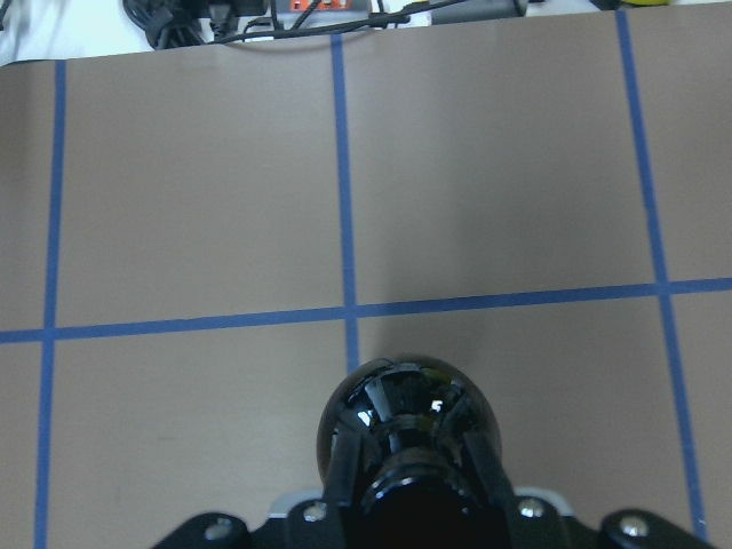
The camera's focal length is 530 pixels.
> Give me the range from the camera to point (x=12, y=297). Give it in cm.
42.6 cm.
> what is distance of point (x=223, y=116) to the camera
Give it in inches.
17.6 in.
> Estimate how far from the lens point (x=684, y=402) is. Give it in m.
0.394 m.
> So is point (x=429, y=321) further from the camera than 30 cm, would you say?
Yes.
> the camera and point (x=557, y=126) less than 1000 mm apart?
Yes.
